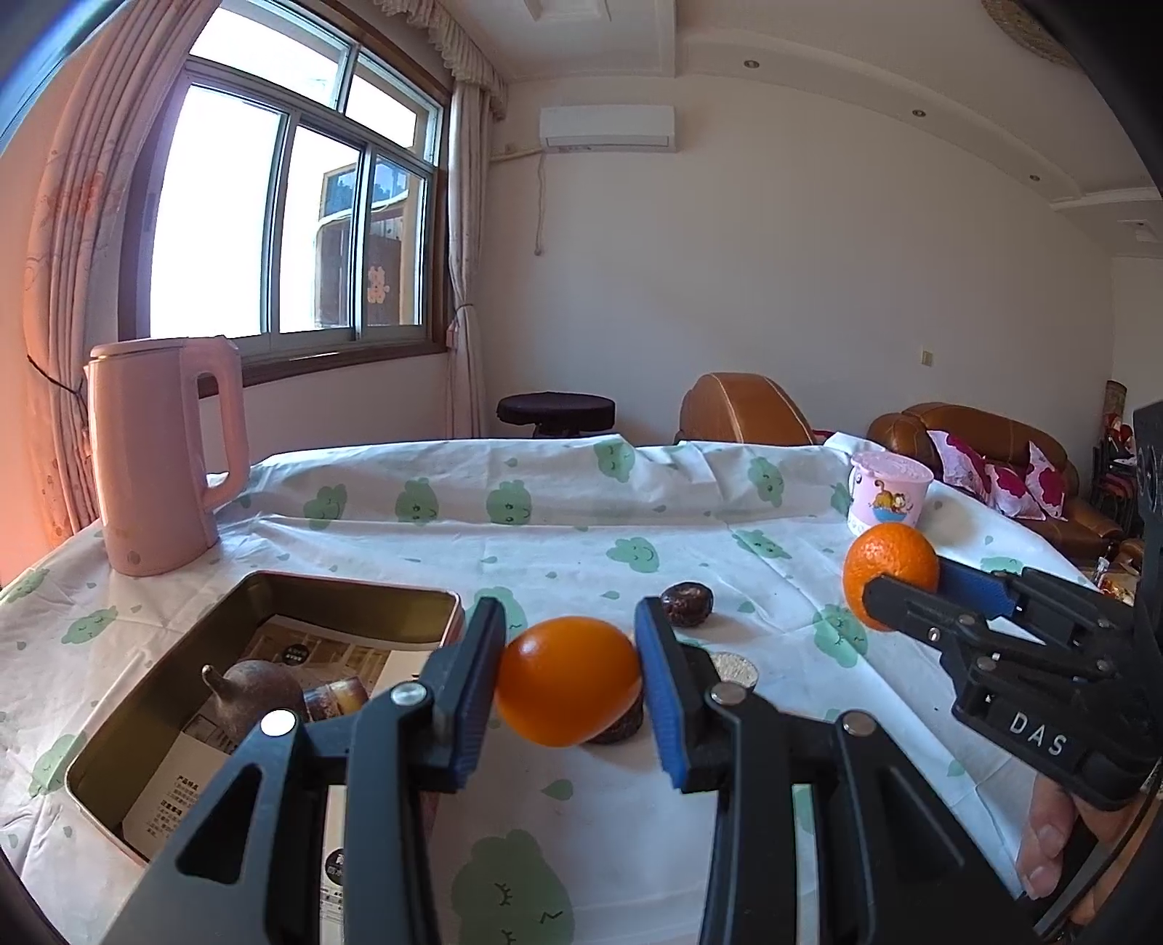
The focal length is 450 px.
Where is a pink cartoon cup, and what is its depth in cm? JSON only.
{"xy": [888, 499], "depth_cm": 37.6}
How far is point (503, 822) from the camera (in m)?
0.147
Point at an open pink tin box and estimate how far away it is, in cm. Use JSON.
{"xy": [349, 593], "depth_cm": 23.6}
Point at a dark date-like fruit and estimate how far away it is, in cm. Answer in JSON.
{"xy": [687, 601], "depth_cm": 27.6}
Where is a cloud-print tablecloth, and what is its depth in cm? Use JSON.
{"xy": [581, 524], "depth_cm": 42.7}
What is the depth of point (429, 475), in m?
0.430
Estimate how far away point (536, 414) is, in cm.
207.0
